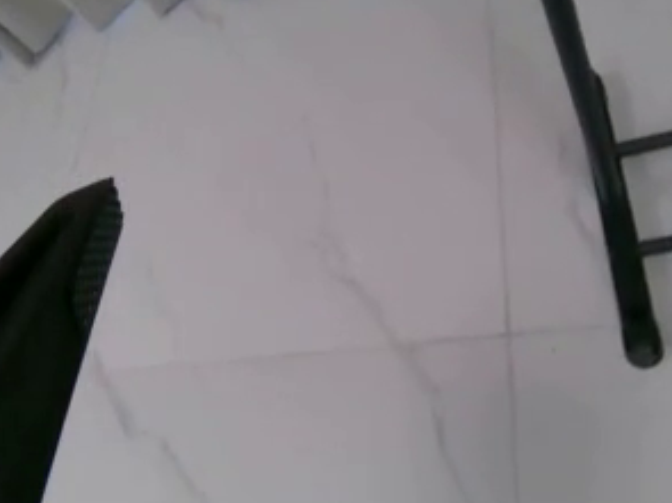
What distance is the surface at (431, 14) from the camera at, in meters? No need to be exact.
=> Approximately 1.21m
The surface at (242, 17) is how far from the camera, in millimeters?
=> Approximately 1389mm
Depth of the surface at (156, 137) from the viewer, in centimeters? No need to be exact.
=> Approximately 134cm
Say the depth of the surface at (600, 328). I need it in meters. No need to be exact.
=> Approximately 0.88m
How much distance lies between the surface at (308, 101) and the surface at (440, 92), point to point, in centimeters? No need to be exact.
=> Approximately 23cm
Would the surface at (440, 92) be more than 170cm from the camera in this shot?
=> No
